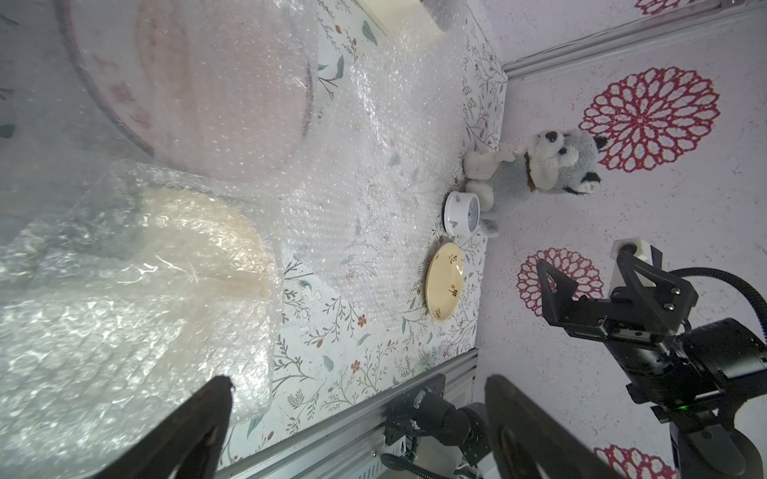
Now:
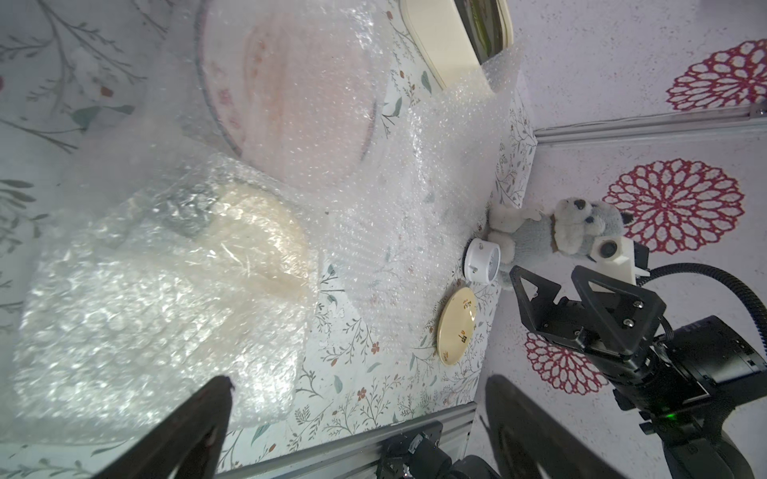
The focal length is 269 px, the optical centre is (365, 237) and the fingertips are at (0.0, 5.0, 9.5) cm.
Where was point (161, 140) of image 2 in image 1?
[47, 159]
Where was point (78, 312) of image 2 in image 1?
[1, 361]
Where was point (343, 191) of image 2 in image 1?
[286, 172]
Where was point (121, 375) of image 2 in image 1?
[72, 411]
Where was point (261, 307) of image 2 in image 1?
[217, 310]
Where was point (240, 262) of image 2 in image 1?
[183, 270]
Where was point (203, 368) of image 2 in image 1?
[166, 383]
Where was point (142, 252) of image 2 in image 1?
[60, 284]
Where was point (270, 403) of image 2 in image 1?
[247, 401]
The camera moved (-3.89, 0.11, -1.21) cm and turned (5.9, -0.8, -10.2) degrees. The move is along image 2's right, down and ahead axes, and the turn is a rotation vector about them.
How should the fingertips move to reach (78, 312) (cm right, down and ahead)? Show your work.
Match in image 1: (1, 361)
Lens distortion: small
Without the rotation = (1, 361) rotated by (-5.9, 0.8, 10.2) degrees = (-22, 324)
Disparity in x = -22 - 78 = -100 px
Pixels from centre = -22 - 365 = -387 px
Depth = (focal length * move right - pixels from centre * move ahead) / disparity = (269 * (-3.89) - (-387) * (-1.21)) / (-100) = (-1046.41 - 468.27) / (-100) = -1514.68 / (-100) = 15.1 cm
Right of the camera ≈ -16.2 cm
Down from the camera ≈ 4.0 cm
From the fingertips = (right, down, depth) - fingertips = (-16.2, 4.0, 15.1) - (0.0, 5.0, 9.5) = (-16.2, -1.0, 5.6) cm
If I closed now, would that point be between the fingertips? no
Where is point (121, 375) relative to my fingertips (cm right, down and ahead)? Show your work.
Match in image 1: (72, 411)
Lens distortion: small
Without the rotation = (72, 411) rotated by (-5.9, 0.8, 10.2) degrees = (32, 391)
Disparity in x = 32 - 121 = -89 px
Pixels from centre = 32 - 365 = -333 px
Depth = (focal length * move right - pixels from centre * move ahead) / disparity = (269 * (-3.89) - (-333) * (-1.21)) / (-89) = (-1046.41 - 402.93) / (-89) = -1449.34 / (-89) = 16.3 cm
Right of the camera ≈ -14.8 cm
Down from the camera ≈ 7.9 cm
From the fingertips = (right, down, depth) - fingertips = (-14.8, 7.9, 16.3) - (0.0, 5.0, 9.5) = (-14.8, 2.9, 6.8) cm
If I closed now, would that point be between the fingertips? no
